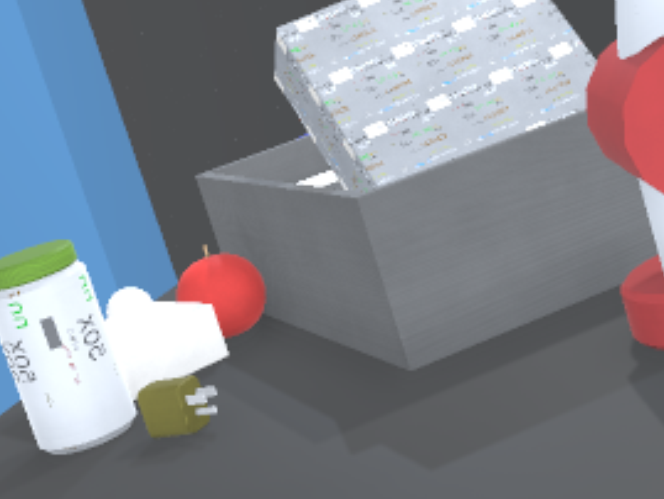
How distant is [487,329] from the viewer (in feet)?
3.49

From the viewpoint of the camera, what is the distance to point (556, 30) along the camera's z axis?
123.1 centimetres

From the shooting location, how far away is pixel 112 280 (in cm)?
289.1

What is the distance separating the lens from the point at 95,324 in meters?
1.10

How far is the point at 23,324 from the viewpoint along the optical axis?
3.556 ft

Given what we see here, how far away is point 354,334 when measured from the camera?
113.4cm

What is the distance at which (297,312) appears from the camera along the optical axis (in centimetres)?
125.1

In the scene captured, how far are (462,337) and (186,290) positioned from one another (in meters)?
0.30

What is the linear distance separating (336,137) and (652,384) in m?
0.39

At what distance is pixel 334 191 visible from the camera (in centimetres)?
107.7

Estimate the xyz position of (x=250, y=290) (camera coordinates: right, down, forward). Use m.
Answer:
(-0.065, 0.033, 1.278)

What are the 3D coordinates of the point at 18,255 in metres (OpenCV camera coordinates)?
(-0.220, 0.004, 1.118)
